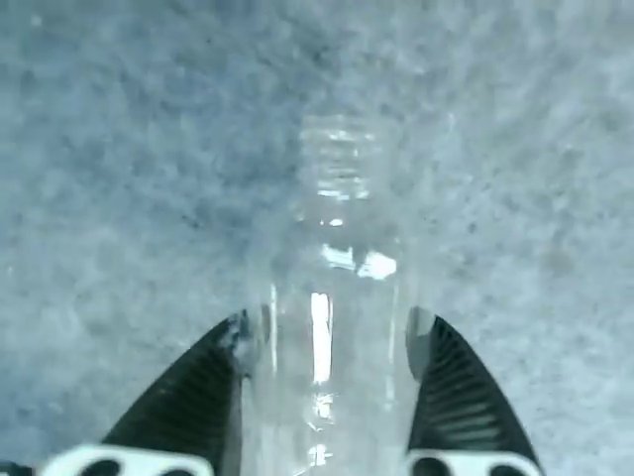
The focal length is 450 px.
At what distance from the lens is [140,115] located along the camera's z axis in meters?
0.12

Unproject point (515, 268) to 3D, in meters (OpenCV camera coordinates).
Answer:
(0.058, 0.009, 0.140)

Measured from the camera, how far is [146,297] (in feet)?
0.47

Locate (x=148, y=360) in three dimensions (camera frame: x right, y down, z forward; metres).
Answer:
(-0.061, 0.041, 0.151)

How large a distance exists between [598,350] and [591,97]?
0.277ft

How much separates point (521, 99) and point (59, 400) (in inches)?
6.95

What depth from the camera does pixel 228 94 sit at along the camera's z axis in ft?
0.39

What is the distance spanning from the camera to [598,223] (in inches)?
5.31

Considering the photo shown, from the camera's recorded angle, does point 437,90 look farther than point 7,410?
No

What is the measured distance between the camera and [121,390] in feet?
0.51

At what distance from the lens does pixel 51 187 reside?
128mm

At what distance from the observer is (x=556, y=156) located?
0.13 meters

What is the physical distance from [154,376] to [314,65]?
4.46 inches

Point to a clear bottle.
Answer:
[336, 249]

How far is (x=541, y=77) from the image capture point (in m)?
0.12

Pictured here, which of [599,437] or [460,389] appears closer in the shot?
[460,389]

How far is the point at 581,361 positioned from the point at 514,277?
0.04 metres

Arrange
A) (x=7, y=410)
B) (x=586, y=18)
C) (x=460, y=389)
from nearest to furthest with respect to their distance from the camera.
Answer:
(x=460, y=389), (x=586, y=18), (x=7, y=410)
